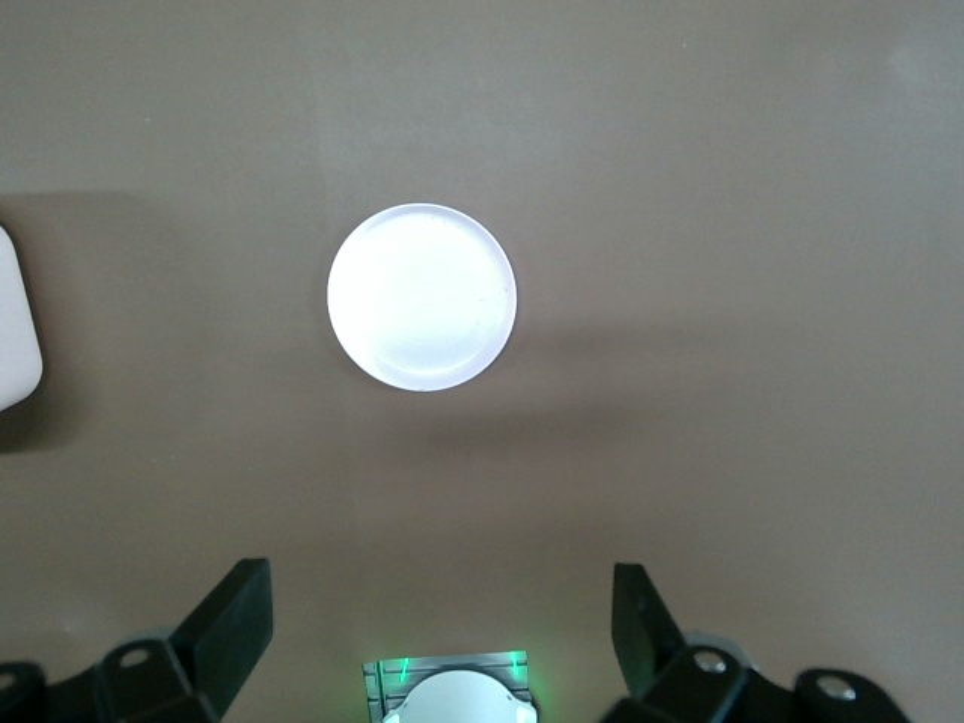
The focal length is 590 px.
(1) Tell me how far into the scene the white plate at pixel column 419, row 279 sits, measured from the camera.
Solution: 58.4 cm
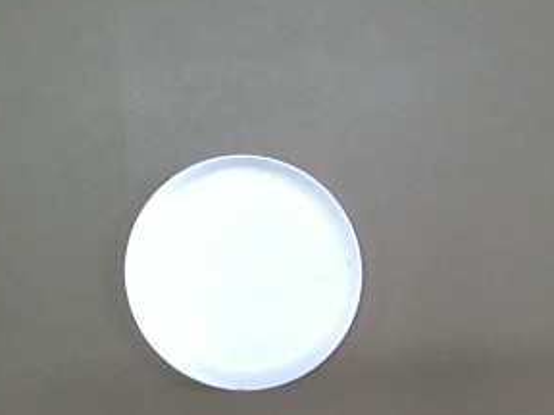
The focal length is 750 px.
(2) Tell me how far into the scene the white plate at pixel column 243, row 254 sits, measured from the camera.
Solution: 59.6 cm
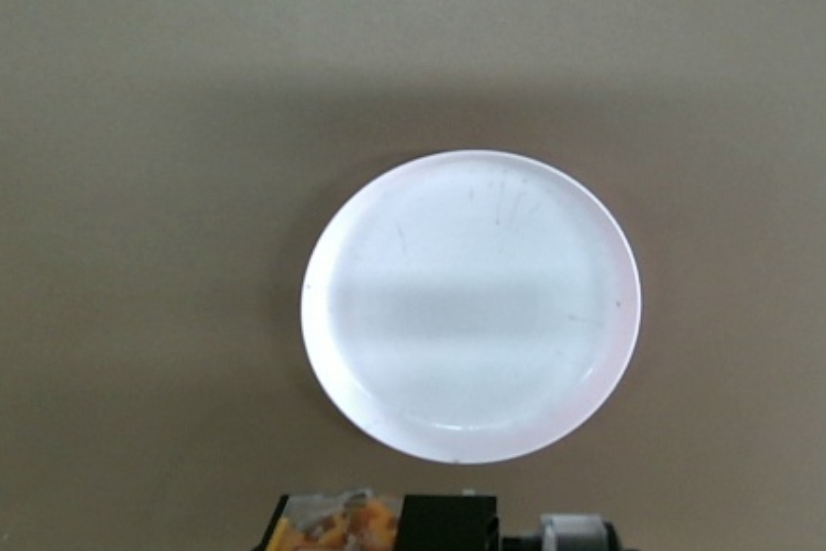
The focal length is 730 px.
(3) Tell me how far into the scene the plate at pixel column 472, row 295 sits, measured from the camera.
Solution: 40.9 cm
